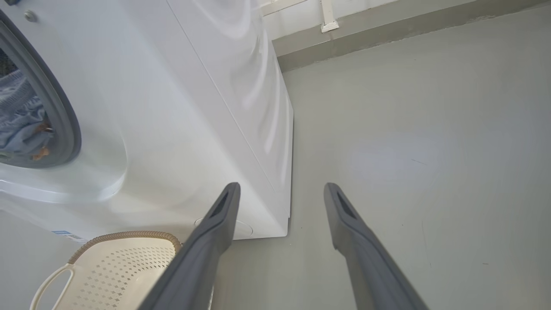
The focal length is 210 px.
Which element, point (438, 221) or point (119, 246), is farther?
point (119, 246)

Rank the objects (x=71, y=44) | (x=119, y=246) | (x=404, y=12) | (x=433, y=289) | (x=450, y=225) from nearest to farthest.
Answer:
(x=71, y=44), (x=433, y=289), (x=450, y=225), (x=119, y=246), (x=404, y=12)

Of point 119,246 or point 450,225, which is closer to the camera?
point 450,225

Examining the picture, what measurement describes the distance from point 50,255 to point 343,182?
85.3 cm

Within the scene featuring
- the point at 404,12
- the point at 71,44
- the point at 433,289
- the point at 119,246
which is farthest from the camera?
the point at 404,12

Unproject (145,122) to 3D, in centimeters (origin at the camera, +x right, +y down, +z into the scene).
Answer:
(-12.3, -3.0, 19.7)

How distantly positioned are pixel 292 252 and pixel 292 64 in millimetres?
672

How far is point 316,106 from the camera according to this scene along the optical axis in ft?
2.054

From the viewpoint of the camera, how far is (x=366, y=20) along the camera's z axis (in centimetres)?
74.9

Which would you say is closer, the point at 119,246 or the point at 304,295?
the point at 304,295

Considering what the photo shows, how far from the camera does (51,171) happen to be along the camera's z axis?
1.026ft

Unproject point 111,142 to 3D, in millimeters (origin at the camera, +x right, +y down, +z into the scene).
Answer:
(-193, -14, 243)

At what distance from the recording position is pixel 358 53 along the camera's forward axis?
742 millimetres

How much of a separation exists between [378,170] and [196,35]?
39.4cm

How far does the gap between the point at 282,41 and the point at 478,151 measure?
0.763m

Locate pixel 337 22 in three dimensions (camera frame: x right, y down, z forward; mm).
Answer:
(244, -518, 814)

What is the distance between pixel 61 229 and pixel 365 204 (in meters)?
0.643

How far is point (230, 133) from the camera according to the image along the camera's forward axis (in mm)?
238

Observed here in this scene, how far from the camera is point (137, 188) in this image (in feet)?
0.937

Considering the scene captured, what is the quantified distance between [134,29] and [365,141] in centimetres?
46.5

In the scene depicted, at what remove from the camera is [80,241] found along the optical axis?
0.484 m

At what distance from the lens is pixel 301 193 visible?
0.456 metres

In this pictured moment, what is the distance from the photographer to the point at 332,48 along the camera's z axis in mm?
754
